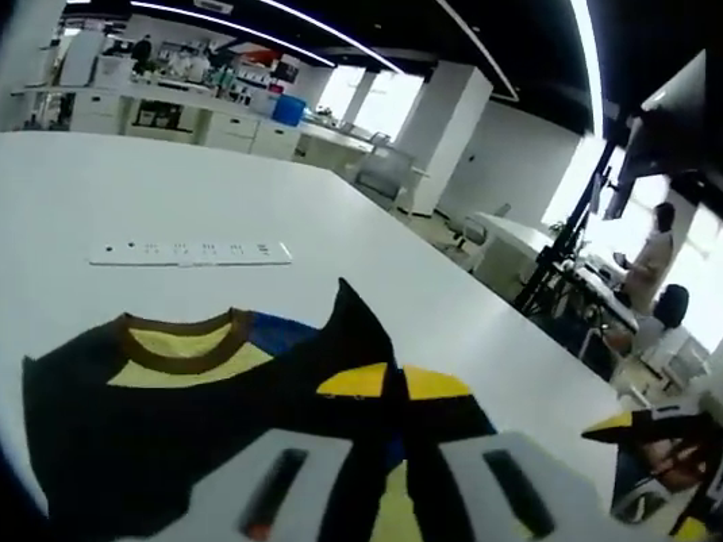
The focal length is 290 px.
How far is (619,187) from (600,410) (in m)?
1.52

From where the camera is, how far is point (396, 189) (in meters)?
2.62

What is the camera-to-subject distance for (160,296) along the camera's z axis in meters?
0.25

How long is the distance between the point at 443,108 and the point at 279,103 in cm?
271.8

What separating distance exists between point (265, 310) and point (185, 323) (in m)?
0.10

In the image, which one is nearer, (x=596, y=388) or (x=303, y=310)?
(x=303, y=310)

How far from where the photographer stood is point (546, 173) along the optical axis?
3.77 meters

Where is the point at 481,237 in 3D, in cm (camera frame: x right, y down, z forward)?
(129.4, -35.5, 287.0)

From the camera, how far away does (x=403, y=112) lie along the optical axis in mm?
4812

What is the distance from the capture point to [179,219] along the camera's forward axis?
1.234 ft

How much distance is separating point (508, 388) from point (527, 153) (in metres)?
4.92

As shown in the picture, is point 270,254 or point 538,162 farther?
point 538,162

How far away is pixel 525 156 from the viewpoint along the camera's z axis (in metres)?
3.97

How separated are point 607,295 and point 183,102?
2.62 meters

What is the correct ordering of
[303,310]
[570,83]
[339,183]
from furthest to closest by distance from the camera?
1. [570,83]
2. [339,183]
3. [303,310]

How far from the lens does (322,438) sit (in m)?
0.07

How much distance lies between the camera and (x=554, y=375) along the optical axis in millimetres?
401

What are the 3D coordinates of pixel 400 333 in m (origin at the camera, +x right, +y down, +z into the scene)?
(0.051, 0.084, 0.373)

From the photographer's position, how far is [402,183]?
262.1cm

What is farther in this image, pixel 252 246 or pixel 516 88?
pixel 516 88

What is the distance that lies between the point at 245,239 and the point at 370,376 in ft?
1.22

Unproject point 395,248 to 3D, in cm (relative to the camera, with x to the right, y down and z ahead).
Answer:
(7.6, -5.2, 63.6)

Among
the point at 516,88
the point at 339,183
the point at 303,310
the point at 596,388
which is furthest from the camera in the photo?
the point at 516,88
